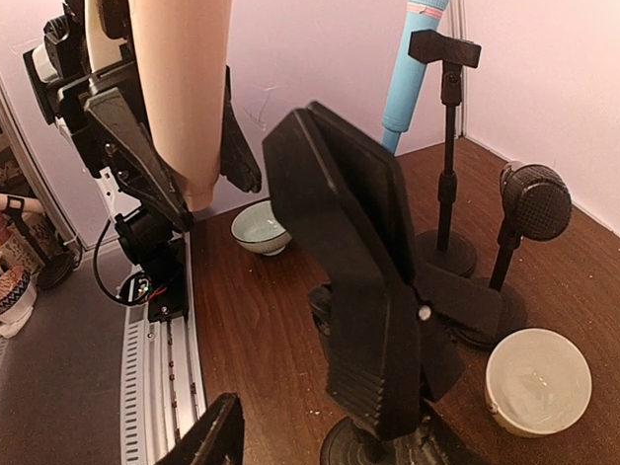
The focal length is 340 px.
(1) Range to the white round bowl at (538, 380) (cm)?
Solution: 28.0 cm
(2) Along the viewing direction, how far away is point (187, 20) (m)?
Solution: 0.076 m
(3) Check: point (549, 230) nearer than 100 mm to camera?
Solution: no
